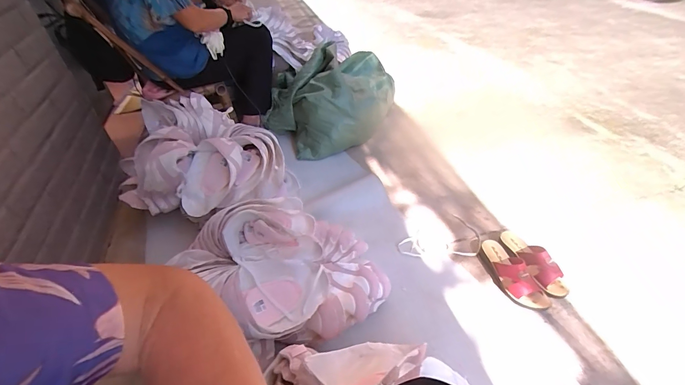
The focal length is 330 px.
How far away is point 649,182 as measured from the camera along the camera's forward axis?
49.10 inches

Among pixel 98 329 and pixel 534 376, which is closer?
pixel 98 329

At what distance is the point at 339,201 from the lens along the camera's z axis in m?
1.134

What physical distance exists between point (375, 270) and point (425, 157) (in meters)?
0.645

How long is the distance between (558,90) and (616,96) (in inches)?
12.85

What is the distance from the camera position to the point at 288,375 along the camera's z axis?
0.598 m

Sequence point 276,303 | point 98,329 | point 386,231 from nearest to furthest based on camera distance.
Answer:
point 98,329 → point 276,303 → point 386,231

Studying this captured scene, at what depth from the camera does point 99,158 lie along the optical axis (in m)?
1.058

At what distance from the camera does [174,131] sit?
97.4cm

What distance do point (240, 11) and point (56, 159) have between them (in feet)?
2.540

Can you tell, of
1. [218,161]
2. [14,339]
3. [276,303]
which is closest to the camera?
[14,339]

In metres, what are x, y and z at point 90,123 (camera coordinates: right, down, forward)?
(-0.737, -0.203, 0.968)

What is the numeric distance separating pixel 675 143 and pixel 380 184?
136.1cm

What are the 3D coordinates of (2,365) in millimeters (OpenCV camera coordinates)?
(-166, 84, 161)

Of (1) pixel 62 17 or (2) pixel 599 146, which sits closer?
(1) pixel 62 17

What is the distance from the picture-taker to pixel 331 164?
4.172ft

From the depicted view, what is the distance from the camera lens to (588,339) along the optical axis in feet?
2.677

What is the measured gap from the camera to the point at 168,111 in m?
1.060

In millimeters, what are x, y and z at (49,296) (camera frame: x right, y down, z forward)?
(-167, 59, 188)

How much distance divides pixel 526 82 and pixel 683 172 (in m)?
0.799

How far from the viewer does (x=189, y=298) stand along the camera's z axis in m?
0.241

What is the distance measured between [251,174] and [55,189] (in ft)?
1.539

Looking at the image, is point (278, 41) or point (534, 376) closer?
point (534, 376)
